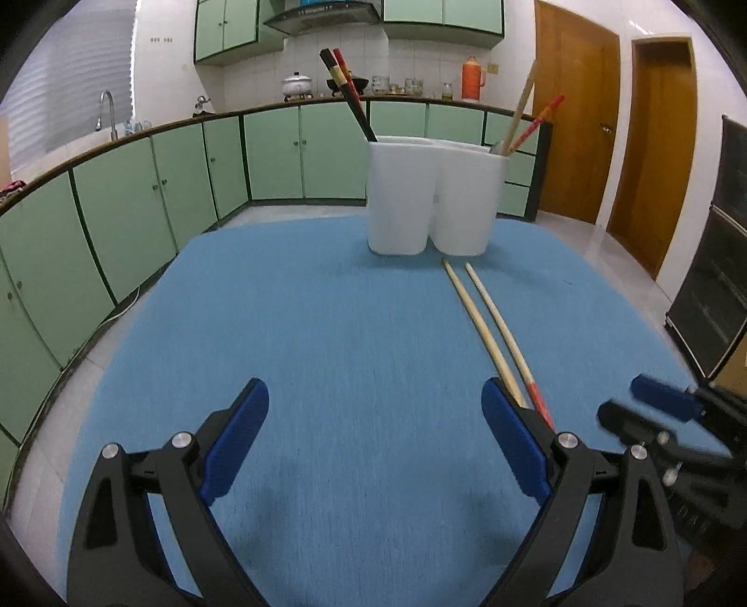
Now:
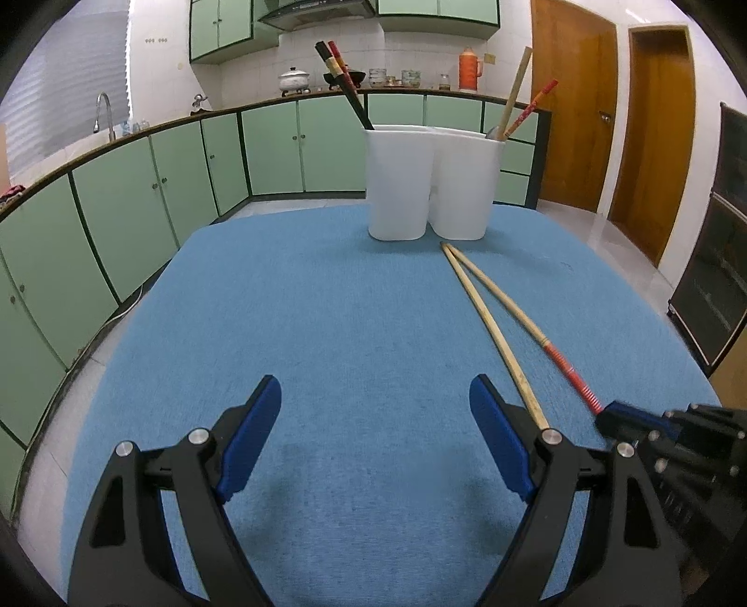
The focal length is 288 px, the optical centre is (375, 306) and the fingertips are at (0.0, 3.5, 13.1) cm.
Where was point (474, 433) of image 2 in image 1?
[476, 447]
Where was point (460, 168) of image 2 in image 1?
[463, 184]
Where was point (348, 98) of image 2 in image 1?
[351, 106]
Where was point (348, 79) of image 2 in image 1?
[352, 88]
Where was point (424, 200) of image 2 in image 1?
[425, 214]
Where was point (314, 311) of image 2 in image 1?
[311, 326]
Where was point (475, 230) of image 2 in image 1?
[476, 246]
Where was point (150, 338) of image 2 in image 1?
[146, 344]
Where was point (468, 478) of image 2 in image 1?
[467, 492]
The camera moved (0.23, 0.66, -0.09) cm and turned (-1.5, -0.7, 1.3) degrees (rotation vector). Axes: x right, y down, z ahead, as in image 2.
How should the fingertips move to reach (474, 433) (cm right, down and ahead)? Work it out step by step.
Match in image 1: (476, 447)
Lens distortion: too large to triangulate
Estimated depth: about 14.1 cm
Right of the camera: about 5.5 cm
Down from the camera: about 7.1 cm
From the fingertips = (right, down, depth) - fingertips = (5.5, 7.1, 14.1) - (0.0, 3.5, 13.1) = (5.5, 3.6, 1.0) cm
Would closing now pinch that exact spot? no
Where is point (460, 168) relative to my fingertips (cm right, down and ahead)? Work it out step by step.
Match in image 1: (463, 184)
Lens distortion: too large to triangulate
Estimated depth: about 25.8 cm
Right of the camera: about 8.6 cm
Down from the camera: about -13.9 cm
From the fingertips = (right, down, depth) - fingertips = (8.6, -13.9, 25.8) - (0.0, 3.5, 13.1) = (8.6, -17.4, 12.7) cm
Would closing now pinch that exact spot? no
